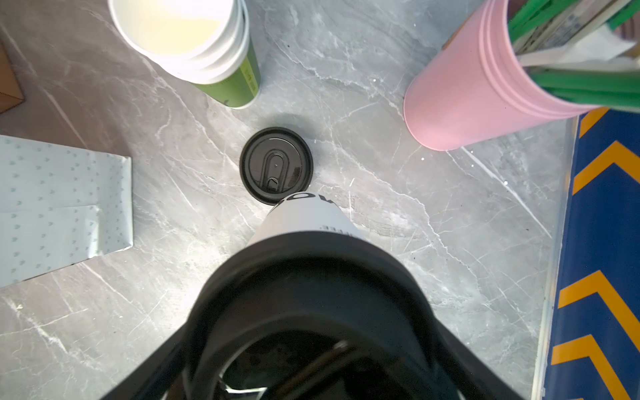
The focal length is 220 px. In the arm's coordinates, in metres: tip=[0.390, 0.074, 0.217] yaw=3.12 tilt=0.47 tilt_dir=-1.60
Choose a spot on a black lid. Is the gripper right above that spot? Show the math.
Black lid: at (276, 161)
Going straight down, the gripper lands at: (313, 236)
Offset right in the image ≈ -0.044 m
Offset up in the image ≈ 0.088 m
Image right, in the arm's axes = (cos(yaw), sin(yaw)) = (cos(3.12), sin(3.12)) = (-1.000, 0.022)
Image up, in the arm's axes = (-sin(yaw), cos(yaw)) = (-0.022, -1.000)
Move = offset right × image right + offset up × image up = -0.044 × (-1.000, 0.022) + 0.088 × (-0.022, -1.000) = (0.042, -0.089) m
Target = tip + move = (0.390, 0.074) + (0.042, -0.089) = (0.432, -0.015) m
Distance to move = √(0.042² + (-0.089)²) = 0.098 m
Lined up (within 0.02 m)? 0.098 ≥ 0.02, so no
